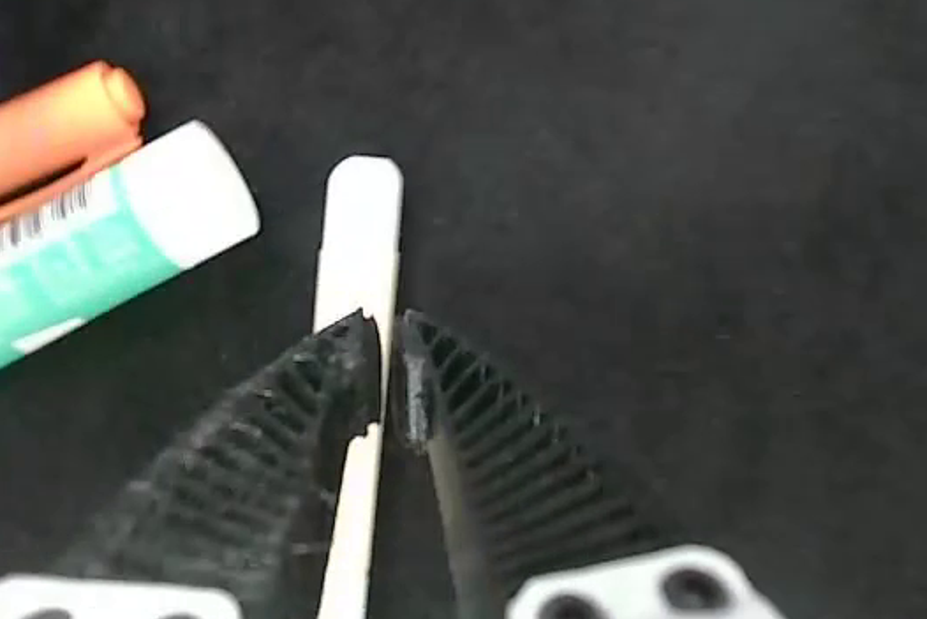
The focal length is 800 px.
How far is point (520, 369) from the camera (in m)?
0.144
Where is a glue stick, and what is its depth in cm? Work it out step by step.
Location: (170, 207)
Opposite edges: (24, 213), (83, 324)
Size in pixels = √((83 − 24)² + (324 − 213)²) = 126 px
Physical size ≈ 2.0 cm
Depth = focal length × physical size ÷ size in pixels = 800 × 2.0 ÷ 126 = 12.7 cm
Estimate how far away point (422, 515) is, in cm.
14.6
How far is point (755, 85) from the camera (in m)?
0.139
